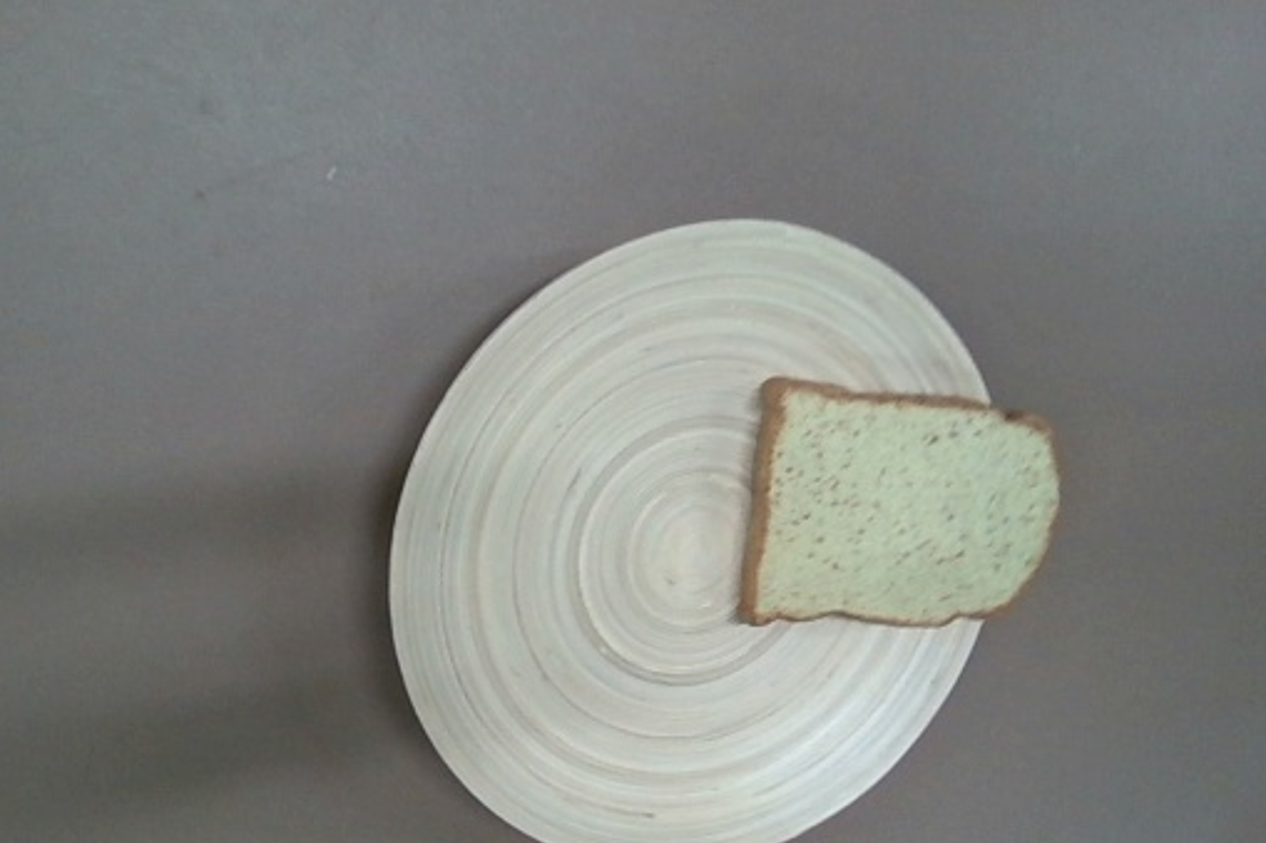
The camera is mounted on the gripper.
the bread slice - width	5.5 inches.
